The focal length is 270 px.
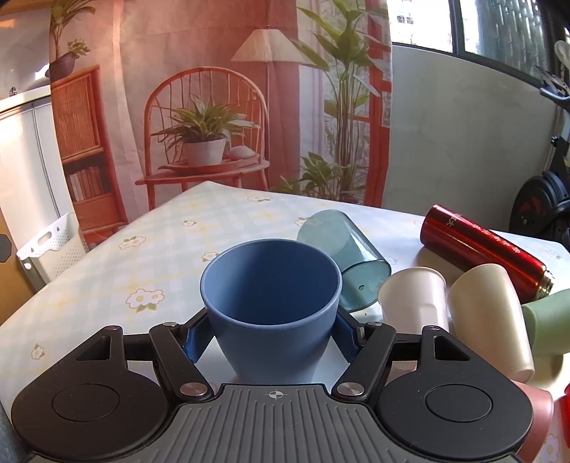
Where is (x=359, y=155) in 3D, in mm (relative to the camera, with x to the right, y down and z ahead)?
(315, -349, 919)

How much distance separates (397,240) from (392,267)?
7.1 centimetres

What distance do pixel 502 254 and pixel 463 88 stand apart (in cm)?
115.9

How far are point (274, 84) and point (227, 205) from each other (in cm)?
52.1

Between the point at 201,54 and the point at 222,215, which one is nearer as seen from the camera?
the point at 222,215

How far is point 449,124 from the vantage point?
0.957 metres

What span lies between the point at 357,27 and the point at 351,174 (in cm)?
57.5

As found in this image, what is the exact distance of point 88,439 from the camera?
0.033 m

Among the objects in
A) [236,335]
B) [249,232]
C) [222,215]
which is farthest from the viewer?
[222,215]

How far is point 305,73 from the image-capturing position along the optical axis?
0.725 metres

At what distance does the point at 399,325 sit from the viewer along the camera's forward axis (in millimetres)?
173

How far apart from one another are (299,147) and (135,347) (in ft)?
2.898

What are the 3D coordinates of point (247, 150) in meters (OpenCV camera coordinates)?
(-0.090, -0.322, 0.829)

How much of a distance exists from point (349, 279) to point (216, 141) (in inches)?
28.47

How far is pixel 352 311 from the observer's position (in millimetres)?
240

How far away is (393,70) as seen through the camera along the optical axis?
0.926m

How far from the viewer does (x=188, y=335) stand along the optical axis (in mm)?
96

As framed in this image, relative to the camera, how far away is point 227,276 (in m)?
0.131

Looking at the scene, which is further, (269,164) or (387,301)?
(269,164)

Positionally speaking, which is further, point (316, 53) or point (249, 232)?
point (316, 53)

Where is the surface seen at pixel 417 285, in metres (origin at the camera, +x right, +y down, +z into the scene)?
(0.109, 0.028, 0.182)

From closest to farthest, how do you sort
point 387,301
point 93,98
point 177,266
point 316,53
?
point 387,301, point 177,266, point 93,98, point 316,53

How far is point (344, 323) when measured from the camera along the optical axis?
0.345 feet
